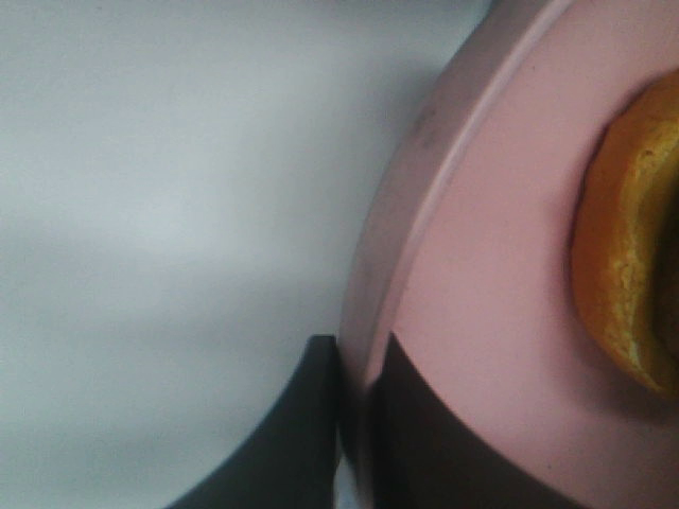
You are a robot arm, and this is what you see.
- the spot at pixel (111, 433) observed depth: 20.1 centimetres
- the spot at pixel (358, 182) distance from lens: 23.2 centimetres
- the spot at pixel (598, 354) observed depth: 15.3 centimetres
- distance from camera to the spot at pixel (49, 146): 16.6 centimetres
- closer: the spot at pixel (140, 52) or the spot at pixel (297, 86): the spot at pixel (140, 52)
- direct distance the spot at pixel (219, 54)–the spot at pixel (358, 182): 7.8 centimetres
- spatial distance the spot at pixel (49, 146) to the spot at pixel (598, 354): 17.6 centimetres
